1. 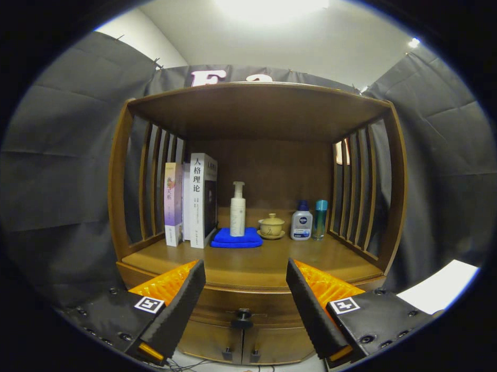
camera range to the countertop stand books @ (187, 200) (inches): 16.2
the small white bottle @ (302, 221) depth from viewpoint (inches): 18.7
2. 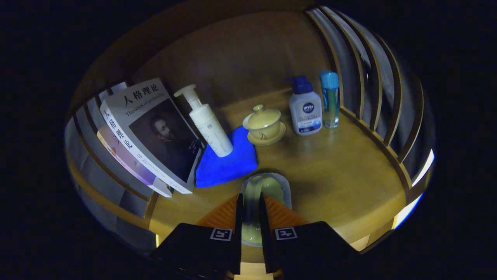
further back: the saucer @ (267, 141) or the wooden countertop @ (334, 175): saucer
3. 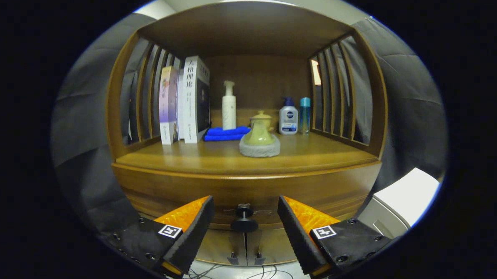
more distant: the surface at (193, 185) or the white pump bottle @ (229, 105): white pump bottle @ (229, 105)
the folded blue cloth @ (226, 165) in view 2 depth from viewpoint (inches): 8.9
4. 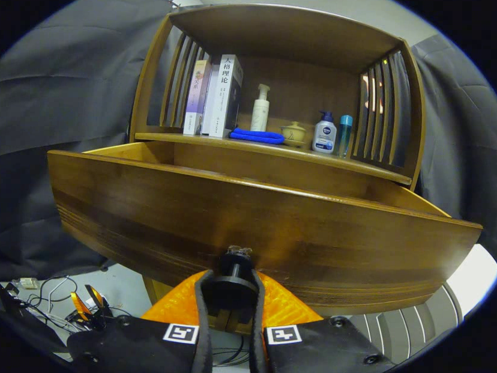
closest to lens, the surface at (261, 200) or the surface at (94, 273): surface at (261, 200)
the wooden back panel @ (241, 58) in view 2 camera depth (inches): 8.2
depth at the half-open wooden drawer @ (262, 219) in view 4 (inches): 5.0
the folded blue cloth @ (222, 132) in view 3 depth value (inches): 13.7
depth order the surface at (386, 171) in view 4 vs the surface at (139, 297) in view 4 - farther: surface at (139, 297) in view 4
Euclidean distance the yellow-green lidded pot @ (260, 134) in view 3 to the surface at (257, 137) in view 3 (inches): 0.4
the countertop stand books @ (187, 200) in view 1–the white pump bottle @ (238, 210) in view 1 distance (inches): 5.6
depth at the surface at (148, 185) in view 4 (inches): 5.3
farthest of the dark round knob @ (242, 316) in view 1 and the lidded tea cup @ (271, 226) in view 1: lidded tea cup
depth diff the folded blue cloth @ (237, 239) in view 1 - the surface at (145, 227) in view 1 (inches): 2.6
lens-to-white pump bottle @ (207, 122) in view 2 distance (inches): 8.5
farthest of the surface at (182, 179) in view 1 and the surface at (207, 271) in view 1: surface at (182, 179) in view 1
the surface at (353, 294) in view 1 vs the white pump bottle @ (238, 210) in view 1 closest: surface at (353, 294) in view 1
